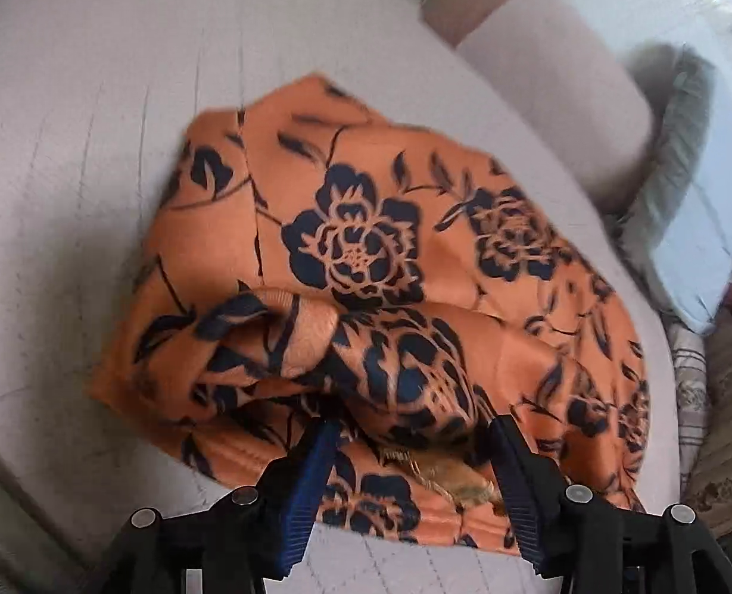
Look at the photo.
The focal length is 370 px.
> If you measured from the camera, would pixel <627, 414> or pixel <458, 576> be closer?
pixel <458, 576>
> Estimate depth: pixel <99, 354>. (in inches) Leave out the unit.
4.3
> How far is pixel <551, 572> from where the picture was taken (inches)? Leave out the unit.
2.1
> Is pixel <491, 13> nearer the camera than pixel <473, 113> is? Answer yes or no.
No
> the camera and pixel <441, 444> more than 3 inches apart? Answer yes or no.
Yes
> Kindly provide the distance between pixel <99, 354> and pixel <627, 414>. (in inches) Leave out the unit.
13.0
